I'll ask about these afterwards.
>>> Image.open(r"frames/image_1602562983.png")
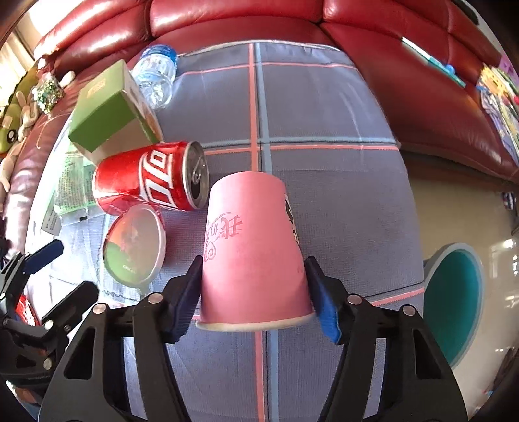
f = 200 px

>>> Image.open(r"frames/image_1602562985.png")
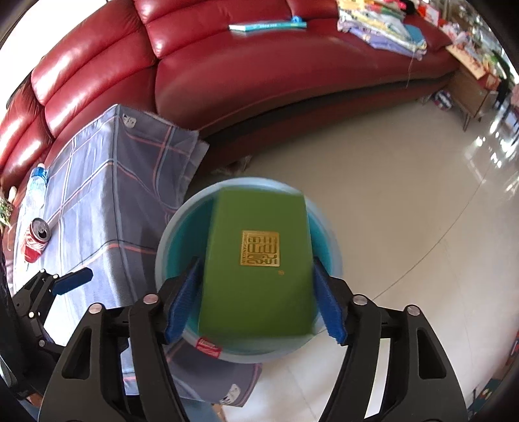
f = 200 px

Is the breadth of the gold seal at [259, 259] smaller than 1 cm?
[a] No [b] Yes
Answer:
a
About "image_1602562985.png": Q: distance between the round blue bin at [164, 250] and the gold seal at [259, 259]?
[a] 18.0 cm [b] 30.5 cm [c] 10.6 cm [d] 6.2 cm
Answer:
a
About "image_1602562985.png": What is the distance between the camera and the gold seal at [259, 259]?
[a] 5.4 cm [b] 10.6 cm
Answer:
b
